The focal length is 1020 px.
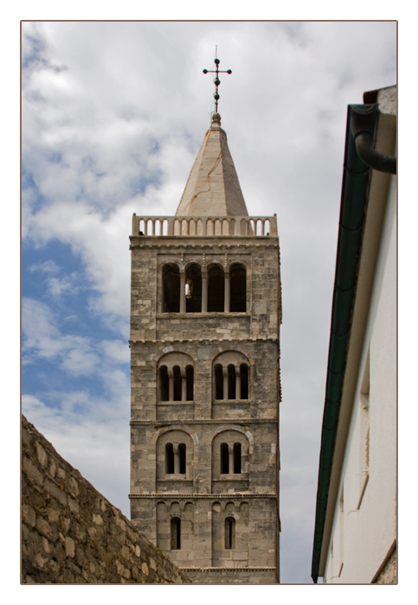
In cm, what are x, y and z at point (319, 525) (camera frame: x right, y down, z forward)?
(222, 448, 2039)

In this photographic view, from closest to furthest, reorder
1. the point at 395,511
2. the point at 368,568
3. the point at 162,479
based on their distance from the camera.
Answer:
the point at 395,511 → the point at 368,568 → the point at 162,479

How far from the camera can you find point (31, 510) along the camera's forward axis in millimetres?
7512

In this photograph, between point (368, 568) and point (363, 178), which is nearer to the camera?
point (363, 178)

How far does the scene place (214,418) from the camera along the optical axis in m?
34.0

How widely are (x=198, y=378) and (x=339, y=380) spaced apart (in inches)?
897

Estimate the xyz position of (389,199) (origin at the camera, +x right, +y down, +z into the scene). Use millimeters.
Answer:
(1354, -774, 7617)

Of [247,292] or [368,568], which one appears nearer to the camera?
[368,568]

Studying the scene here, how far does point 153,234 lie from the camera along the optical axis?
117 feet

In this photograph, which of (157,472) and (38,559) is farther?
(157,472)

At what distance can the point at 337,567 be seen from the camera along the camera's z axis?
1598cm

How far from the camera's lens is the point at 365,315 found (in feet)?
31.9

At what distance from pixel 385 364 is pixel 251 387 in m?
26.3

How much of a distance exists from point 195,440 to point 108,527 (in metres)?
24.8

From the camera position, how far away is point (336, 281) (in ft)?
30.4

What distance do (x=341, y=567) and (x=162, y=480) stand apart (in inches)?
757

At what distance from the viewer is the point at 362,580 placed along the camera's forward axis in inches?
393

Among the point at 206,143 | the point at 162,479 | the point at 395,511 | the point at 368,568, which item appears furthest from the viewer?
the point at 206,143

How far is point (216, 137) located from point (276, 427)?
1236 centimetres

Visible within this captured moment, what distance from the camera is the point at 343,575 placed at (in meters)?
14.0

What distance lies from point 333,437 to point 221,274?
2285cm

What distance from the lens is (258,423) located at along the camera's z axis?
1336 inches

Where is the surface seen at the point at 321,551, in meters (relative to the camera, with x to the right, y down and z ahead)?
(2.60, 5.76, 23.50)
